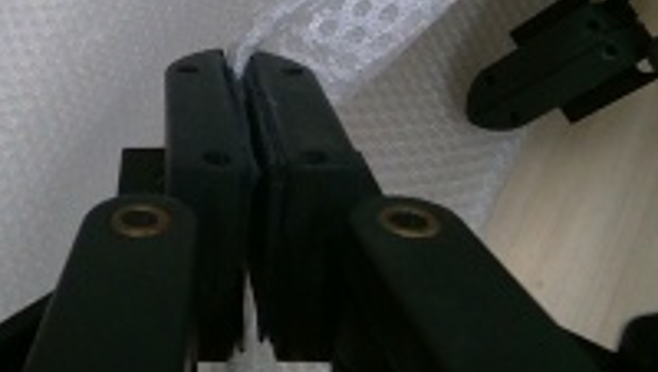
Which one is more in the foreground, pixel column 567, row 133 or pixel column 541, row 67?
Pixel column 541, row 67 is nearer the lens.

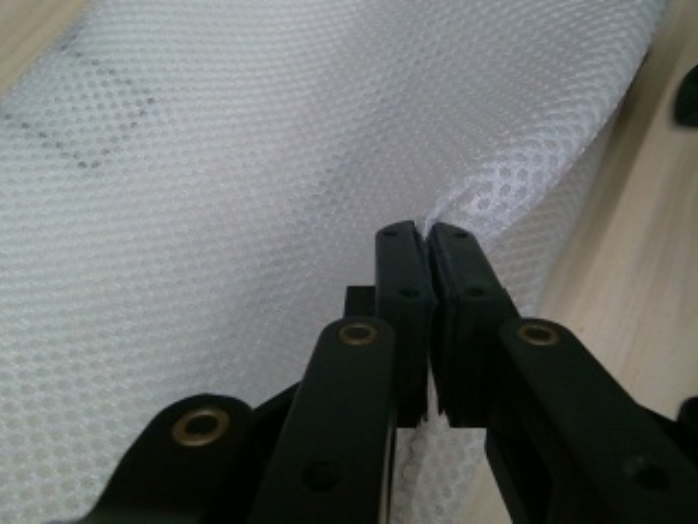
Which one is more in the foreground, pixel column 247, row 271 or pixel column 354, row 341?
Pixel column 354, row 341 is nearer the lens.

